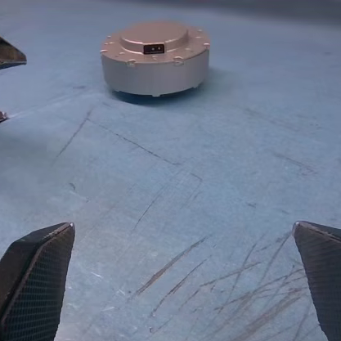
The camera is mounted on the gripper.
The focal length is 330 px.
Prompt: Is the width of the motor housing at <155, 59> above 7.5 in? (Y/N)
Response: N

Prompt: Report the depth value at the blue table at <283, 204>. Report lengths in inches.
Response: The blue table at <283, 204> sits about 7 in away.

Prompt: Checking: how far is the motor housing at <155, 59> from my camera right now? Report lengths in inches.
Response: Maybe 10 in.

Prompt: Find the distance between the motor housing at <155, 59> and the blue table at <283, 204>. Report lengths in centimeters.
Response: Roughly 15 cm in a straight line.

